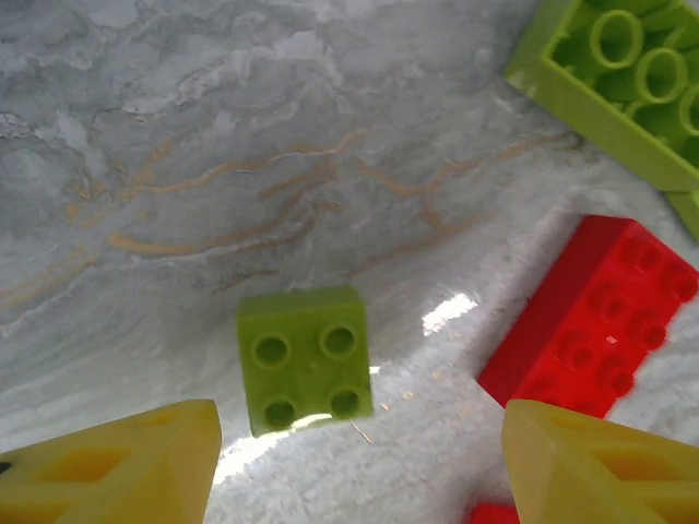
Give the horizontal offset in the image from the fingertips to the small green lego at x=307, y=361. Give it in millimetres.

13 mm left.

By how much should the gripper move forward to bring its tips level with the small green lego at x=307, y=361 in millimetres?

15 mm.

